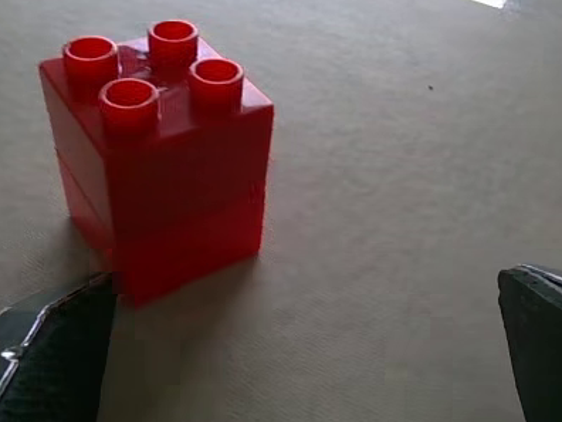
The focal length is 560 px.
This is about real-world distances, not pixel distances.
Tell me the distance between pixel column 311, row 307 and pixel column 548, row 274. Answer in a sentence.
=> The direct distance between pixel column 311, row 307 and pixel column 548, row 274 works out to 1.7 inches.
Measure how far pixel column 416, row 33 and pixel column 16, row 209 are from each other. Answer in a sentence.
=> The Euclidean distance from pixel column 416, row 33 to pixel column 16, row 209 measures 5.7 inches.
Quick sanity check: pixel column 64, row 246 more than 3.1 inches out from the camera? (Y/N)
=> Y
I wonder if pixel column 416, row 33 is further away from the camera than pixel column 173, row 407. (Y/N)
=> Y
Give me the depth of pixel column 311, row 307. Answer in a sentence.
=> The z-distance from the camera to pixel column 311, row 307 is 4.4 inches.
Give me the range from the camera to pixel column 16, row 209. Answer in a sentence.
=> The image puts pixel column 16, row 209 at a depth of 4.8 inches.
